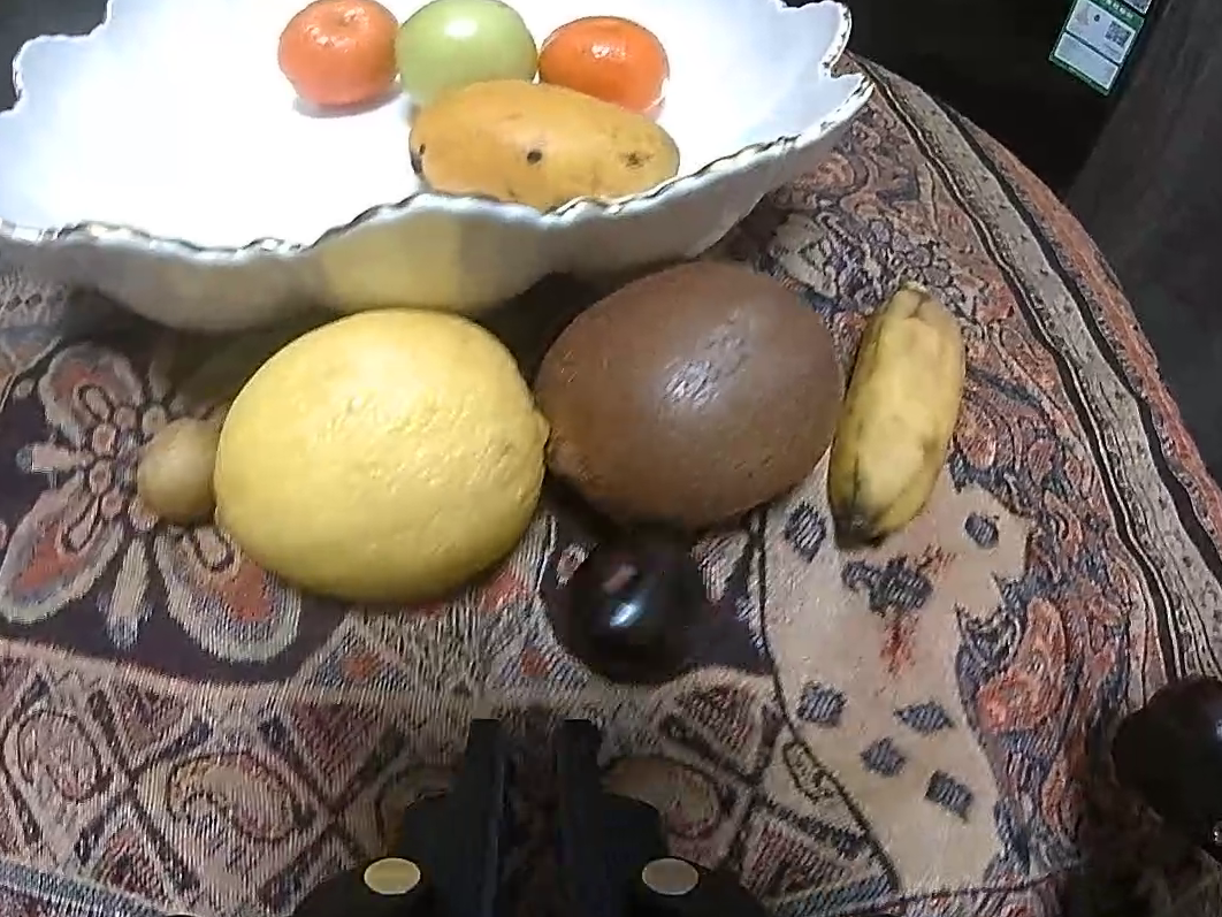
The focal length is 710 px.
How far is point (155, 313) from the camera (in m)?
0.131
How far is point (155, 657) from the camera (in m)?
0.135
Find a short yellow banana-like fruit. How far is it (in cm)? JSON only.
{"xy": [896, 420], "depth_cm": 14.2}
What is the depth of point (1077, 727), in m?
0.130
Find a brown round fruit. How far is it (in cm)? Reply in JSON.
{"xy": [693, 394], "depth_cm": 12.2}
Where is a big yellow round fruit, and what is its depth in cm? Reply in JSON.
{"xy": [379, 461], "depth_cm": 10.8}
